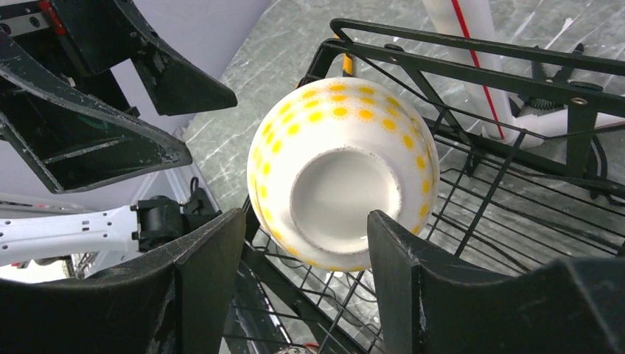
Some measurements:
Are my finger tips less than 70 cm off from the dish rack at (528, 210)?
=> Yep.
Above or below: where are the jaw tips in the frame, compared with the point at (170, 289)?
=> In the frame, the jaw tips are above the point at (170, 289).
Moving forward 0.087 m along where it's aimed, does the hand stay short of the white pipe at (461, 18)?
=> Nope.
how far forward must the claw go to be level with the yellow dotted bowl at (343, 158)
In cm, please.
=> Measured along the approach axis, the fingertips are short of the yellow dotted bowl at (343, 158) by 1.7 cm.
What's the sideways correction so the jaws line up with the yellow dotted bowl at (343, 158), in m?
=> To line the gripper up with the yellow dotted bowl at (343, 158), it needs to move 0.017 m right.
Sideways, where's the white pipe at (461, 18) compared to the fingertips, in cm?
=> The TCP must translate sideways to align with the white pipe at (461, 18), by 6.8 cm right.
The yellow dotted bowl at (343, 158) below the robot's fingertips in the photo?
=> Nope.
